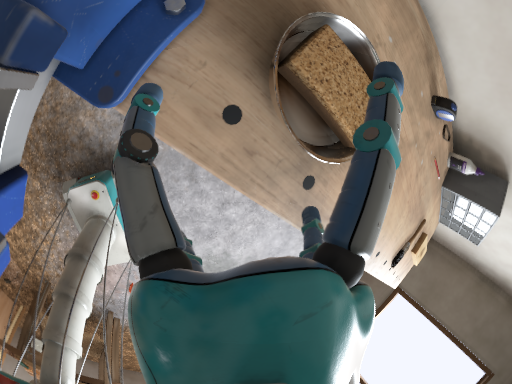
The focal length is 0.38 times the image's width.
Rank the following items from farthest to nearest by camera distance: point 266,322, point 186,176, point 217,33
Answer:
point 186,176
point 217,33
point 266,322

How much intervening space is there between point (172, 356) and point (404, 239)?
689 mm

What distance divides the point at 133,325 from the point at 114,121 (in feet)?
3.541

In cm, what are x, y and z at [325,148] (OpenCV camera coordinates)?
(7.4, -4.6, 19.4)

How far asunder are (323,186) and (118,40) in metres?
0.266

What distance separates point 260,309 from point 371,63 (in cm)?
24.7

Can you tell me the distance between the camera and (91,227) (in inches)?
23.41

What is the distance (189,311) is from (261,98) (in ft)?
0.573

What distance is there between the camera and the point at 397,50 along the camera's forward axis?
202 mm

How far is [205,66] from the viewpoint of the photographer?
5.35 inches

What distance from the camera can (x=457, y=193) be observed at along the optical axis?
45.5 cm

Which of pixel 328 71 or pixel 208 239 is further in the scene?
pixel 208 239

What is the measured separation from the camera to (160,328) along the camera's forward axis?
0.029 meters

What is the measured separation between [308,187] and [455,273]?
2093mm

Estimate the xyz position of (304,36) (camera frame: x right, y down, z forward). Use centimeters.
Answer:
(4.7, -15.1, 14.2)

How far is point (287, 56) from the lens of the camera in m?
0.133

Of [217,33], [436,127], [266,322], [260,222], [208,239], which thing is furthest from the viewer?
[260,222]

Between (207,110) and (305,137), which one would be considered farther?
(305,137)

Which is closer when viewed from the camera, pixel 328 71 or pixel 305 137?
pixel 328 71

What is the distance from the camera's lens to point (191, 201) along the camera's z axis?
3.602 feet

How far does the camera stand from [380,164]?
0.157 feet

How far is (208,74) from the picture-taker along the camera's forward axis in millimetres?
140

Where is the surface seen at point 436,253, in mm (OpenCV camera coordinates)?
(1773, 604, 1242)
